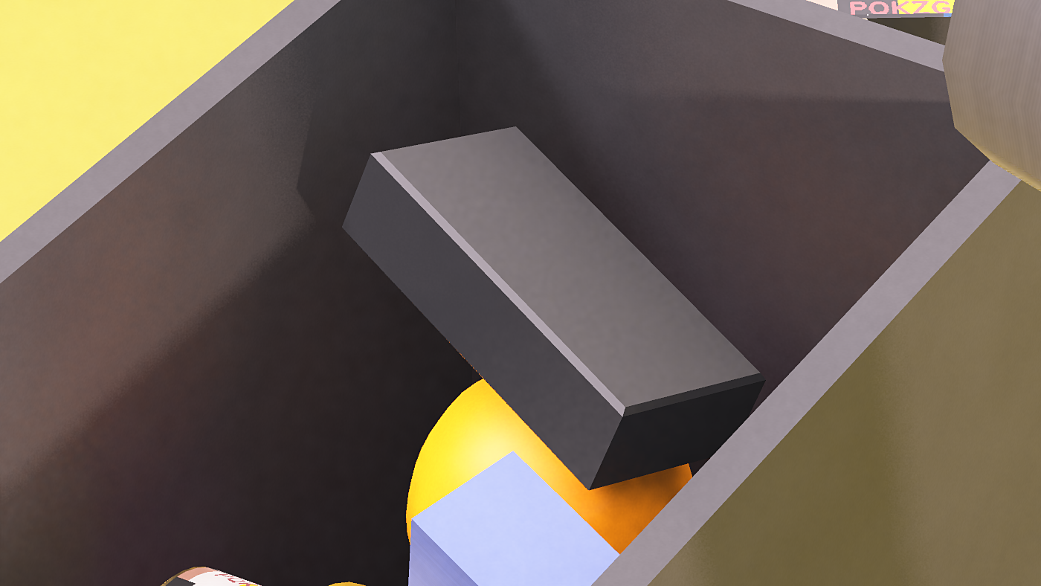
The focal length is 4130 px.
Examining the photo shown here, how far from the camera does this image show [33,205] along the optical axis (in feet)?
4.549

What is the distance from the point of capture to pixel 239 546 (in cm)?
113.0

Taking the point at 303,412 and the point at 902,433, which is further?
the point at 303,412

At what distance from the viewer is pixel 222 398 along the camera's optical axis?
109.7 cm

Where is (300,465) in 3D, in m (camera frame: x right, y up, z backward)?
(-0.061, -0.048, -1.145)

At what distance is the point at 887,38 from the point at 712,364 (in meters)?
0.101

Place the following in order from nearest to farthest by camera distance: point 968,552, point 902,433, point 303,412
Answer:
point 902,433 → point 968,552 → point 303,412

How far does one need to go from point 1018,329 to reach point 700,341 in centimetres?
8.1

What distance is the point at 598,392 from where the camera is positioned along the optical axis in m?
1.005

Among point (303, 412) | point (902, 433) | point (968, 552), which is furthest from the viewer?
point (303, 412)

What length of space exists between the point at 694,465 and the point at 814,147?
0.132 meters

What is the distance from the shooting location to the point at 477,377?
47.84 inches

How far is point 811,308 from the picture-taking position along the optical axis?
112.2 cm

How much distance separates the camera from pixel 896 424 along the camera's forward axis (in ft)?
3.257

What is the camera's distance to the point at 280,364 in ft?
3.667

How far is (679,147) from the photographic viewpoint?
1.117 metres

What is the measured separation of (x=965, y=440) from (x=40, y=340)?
0.232 meters

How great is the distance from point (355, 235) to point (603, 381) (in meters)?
0.092

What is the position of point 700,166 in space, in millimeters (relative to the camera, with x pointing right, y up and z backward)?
(49, 34, -1116)

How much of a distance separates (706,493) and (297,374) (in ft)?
0.756

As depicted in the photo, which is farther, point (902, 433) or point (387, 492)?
point (387, 492)

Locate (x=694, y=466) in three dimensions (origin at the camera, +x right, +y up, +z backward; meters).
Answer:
(0.050, -0.050, -1.182)
